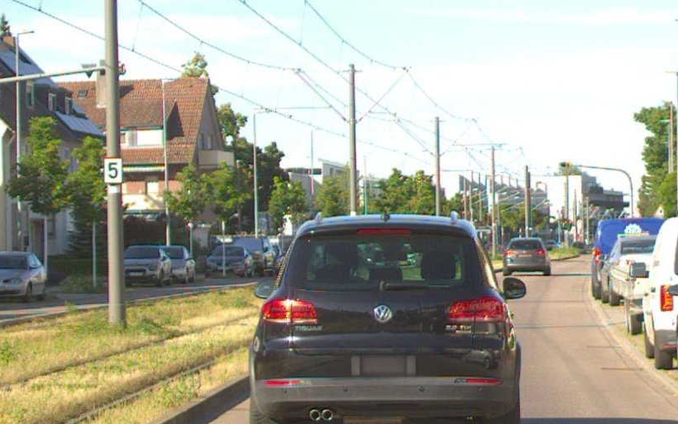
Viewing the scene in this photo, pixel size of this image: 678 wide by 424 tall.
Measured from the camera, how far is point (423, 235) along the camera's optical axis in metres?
18.7

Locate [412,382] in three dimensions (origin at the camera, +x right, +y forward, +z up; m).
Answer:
(0.46, 18.18, -1.08)

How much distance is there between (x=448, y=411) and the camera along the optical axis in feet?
60.3

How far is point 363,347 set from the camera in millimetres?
18223

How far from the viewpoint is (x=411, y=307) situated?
1833cm

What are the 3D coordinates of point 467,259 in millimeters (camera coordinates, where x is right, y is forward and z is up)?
(838, 18602, -312)

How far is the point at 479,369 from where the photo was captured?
60.5ft

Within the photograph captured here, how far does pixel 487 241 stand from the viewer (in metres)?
18.6

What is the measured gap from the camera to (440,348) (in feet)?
60.4

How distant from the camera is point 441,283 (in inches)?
721

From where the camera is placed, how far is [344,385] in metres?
18.3
